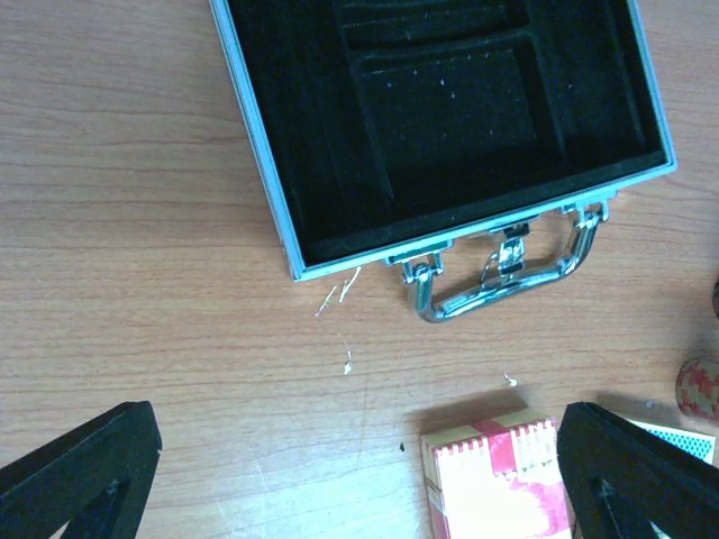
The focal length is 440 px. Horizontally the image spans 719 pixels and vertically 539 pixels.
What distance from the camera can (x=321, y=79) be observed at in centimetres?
19.7

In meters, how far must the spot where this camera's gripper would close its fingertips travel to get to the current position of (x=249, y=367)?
0.12

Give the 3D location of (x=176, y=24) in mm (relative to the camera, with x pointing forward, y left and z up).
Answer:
(198, 81, 113)

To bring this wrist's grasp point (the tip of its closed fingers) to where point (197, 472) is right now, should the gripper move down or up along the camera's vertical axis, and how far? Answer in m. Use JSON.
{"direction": "down", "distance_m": 0.054}

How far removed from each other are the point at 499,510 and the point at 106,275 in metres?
0.21

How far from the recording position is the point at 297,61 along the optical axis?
19.2 centimetres

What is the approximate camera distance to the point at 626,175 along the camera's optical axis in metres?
0.21

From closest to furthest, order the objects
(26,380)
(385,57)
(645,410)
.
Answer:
(26,380), (385,57), (645,410)

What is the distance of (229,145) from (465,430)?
0.18 m

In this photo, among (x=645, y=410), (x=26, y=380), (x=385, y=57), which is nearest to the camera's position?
(x=26, y=380)

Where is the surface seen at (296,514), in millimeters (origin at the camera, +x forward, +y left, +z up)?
(203, 28, -113)

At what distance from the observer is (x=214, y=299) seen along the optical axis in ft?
0.65

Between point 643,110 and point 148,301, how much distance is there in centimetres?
25.8

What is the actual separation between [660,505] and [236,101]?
0.21 m

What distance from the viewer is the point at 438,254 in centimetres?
20.1

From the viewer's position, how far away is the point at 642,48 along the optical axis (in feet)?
0.72

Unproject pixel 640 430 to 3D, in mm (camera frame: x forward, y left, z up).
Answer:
(76, -50, -28)

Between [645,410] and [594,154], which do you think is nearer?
[594,154]

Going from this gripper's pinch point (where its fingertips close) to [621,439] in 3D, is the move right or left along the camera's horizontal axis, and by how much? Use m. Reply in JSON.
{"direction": "right", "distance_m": 0.045}

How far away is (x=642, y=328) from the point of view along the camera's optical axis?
256 mm

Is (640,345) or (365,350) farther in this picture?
(640,345)

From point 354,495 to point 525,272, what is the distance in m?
0.14

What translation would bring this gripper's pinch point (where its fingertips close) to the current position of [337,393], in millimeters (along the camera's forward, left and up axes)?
(115, 9, -24)

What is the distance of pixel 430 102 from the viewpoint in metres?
0.22

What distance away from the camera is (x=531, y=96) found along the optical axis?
8.99 inches

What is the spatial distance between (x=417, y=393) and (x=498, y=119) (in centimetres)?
14.7

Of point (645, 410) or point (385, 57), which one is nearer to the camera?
point (385, 57)
